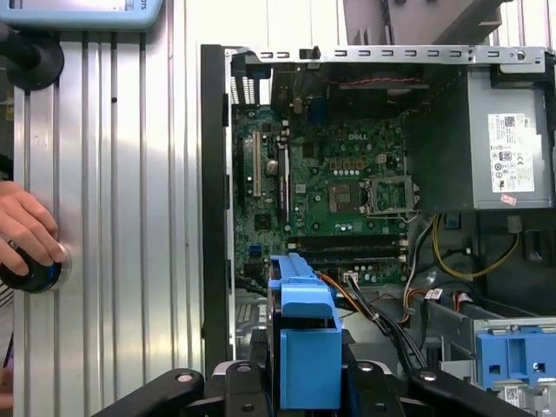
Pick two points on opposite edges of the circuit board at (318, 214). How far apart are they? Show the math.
True size ≈ 19.7 cm
Edge pixels: (317, 269), (322, 124)
Apparent size = √((322 - 317)² + (269 - 124)²) = 145 px
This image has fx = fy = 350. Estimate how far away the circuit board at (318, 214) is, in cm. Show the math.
Distance from the camera = focal length · true size / apparent size = 350 · 19.7 / 145 = 47.6 cm
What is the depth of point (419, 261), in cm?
47.9
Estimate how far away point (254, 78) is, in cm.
34.9
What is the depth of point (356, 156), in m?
0.473
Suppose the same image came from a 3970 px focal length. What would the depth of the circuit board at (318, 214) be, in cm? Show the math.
Distance from the camera = focal length · true size / apparent size = 3970 · 19.7 / 145 = 539.4 cm
